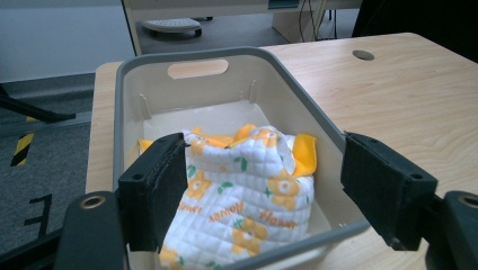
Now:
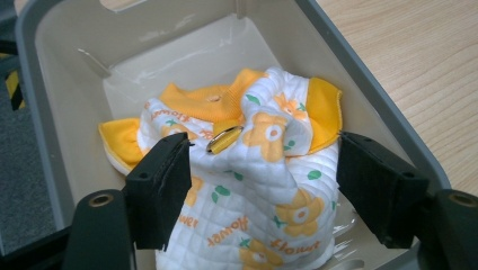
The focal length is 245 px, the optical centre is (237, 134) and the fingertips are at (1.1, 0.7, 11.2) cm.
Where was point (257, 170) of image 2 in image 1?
[259, 152]
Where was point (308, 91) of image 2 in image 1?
[294, 142]
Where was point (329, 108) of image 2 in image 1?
[308, 151]
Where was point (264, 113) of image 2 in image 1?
[266, 128]
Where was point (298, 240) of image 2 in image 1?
[280, 211]
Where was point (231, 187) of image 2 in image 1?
[235, 180]
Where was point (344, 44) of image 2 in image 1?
[319, 109]
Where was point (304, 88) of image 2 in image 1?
[292, 140]
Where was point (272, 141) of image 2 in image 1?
[270, 138]
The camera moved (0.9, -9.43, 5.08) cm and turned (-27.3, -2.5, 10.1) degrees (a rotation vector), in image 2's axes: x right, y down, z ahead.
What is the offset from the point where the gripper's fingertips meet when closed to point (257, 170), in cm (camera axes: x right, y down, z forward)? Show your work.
Match in image 1: (259, 152)
Lens distortion: small
With the camera's turn undone = (259, 152) rotated by (27.3, 2.5, -10.1) degrees = (264, 24)
Disparity in y = 24 − 170 = -146 px
Pixels from centre = 24 − 134 = -110 px
Depth = (focal length × move down − pixels from centre × move ahead) ÷ disparity = (245 × (-9.43) − (-110) × 5.08) ÷ (-146) = (-2310.35 − (-558.8)) ÷ (-146) = -1751.55 ÷ (-146) = 12.0 cm
Right of the camera = (x − centre x) × depth ÷ focal length = (257 − 237) × 12.0 ÷ 245 = 1.0 cm
Down from the camera = (y − centre y) × depth ÷ focal length = (170 − 134) × 12.0 ÷ 245 = 1.8 cm
From the fingertips = (right, down, depth) − fingertips = (1.0, 1.8, 12.0) − (1.1, 0.7, 11.2) = (-0.1, 1.1, 0.8) cm
Between the fingers? maybe
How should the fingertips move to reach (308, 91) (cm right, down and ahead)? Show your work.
Match in image 1: (294, 142)
Lens distortion: small
With the camera's turn undone = (294, 142) rotated by (27.3, 2.5, -10.1) degrees = (302, 4)
Disparity in y = 4 − 91 = -87 px
Pixels from centre = 4 − 134 = -130 px
Depth = (focal length × move down − pixels from centre × move ahead) ÷ disparity = (245 × (-9.43) − (-130) × 5.08) ÷ (-87) = (-2310.35 − (-660.4)) ÷ (-87) = -1649.95 ÷ (-87) = 19.0 cm
Right of the camera = (x − centre x) × depth ÷ focal length = (308 − 237) × 19.0 ÷ 245 = 5.5 cm
Down from the camera = (y − centre y) × depth ÷ focal length = (91 − 134) × 19.0 ÷ 245 = -3.3 cm
From the fingertips = (right, down, depth) − fingertips = (5.5, -3.3, 19.0) − (1.1, 0.7, 11.2) = (4.4, -4.0, 7.8) cm
Between the fingers? no
